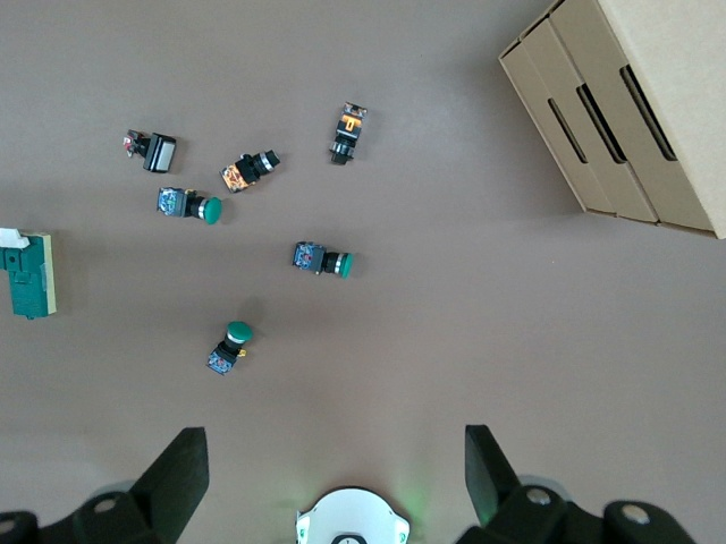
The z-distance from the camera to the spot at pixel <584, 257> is 62.5 centimeters.
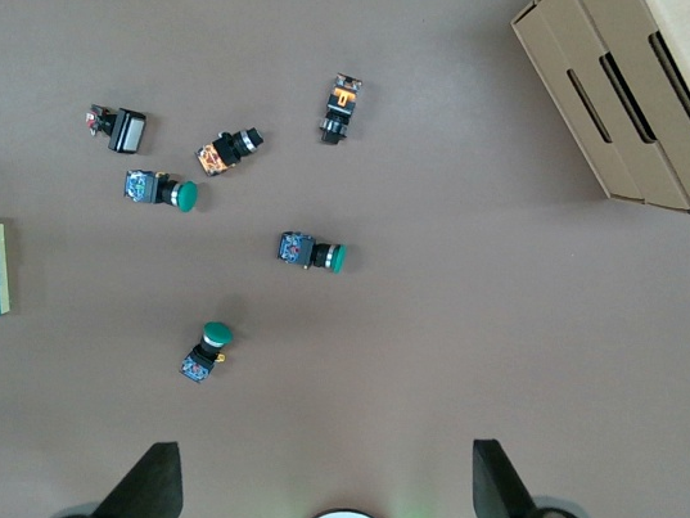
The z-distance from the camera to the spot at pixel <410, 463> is 69.6 centimeters.
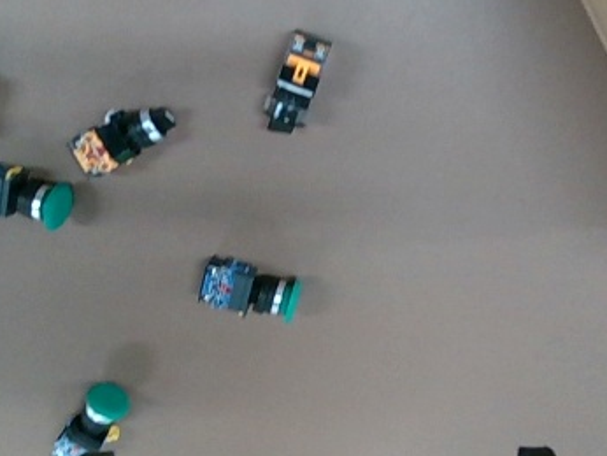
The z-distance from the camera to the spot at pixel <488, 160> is 53.8 centimeters.
